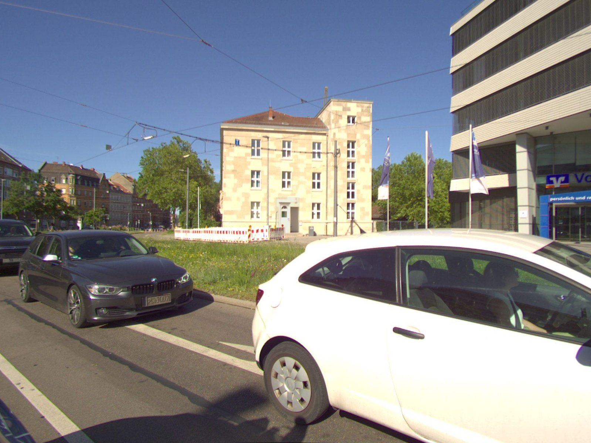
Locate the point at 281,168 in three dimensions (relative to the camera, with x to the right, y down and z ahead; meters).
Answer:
(-1.66, -6.01, 42.68)

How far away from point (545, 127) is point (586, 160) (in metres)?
4.38

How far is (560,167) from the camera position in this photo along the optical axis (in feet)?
94.8

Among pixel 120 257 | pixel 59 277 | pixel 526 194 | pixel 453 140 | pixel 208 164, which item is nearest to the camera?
pixel 59 277

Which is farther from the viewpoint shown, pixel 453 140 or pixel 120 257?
pixel 453 140

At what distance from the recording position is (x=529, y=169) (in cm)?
2902

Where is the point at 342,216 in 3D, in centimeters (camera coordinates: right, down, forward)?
(537, -61, 4254)

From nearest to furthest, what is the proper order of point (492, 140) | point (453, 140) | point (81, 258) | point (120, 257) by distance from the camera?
1. point (120, 257)
2. point (81, 258)
3. point (492, 140)
4. point (453, 140)

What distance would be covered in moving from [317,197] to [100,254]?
37.0m

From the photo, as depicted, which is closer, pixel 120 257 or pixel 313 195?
pixel 120 257

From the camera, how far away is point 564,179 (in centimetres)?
2865

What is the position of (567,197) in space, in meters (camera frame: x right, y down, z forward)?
(19.15, -1.68, 26.62)

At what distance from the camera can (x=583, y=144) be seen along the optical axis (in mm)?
28323

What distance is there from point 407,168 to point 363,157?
28263mm

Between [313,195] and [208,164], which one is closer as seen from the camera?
[313,195]

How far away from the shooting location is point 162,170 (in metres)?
72.9

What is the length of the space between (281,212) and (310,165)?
6.41 meters

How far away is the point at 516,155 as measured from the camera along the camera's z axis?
29.1 m

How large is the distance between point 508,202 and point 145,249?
3383 cm

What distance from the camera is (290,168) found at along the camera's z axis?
42880 mm

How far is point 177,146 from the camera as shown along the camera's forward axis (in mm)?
68105

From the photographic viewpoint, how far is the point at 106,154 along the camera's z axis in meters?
20.9

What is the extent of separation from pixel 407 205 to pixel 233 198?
118ft
